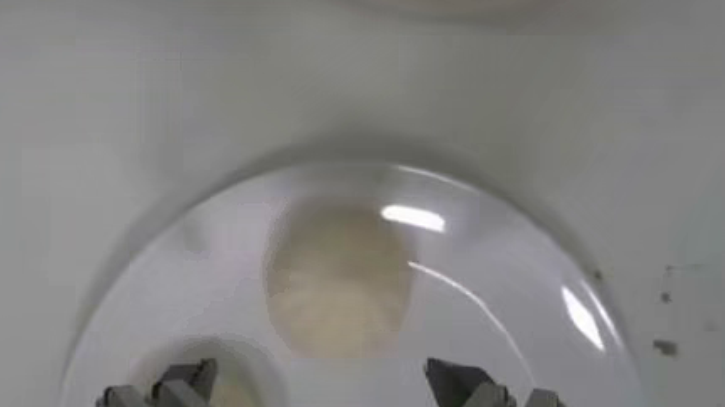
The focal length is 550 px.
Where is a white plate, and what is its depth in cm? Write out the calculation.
Pixel: (505, 313)
Opposite edges: (74, 354), (628, 354)
Apparent size = 628 - 74 = 554 px
Actual size ~ 29.6 cm
Depth = focal length * actual size / apparent size = 550 * 29.6 / 554 = 29.4 cm
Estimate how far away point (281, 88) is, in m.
0.32
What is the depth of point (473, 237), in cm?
30.3
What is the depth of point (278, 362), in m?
0.30
